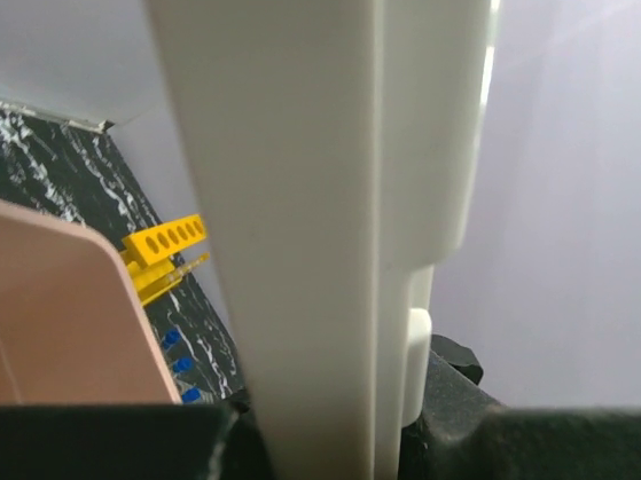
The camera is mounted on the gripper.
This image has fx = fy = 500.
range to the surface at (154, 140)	90.1 centimetres
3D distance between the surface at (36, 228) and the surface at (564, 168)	77.4 centimetres
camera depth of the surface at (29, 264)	35.4 centimetres
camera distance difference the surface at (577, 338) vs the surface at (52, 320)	45.9 centimetres
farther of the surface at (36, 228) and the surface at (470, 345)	the surface at (470, 345)
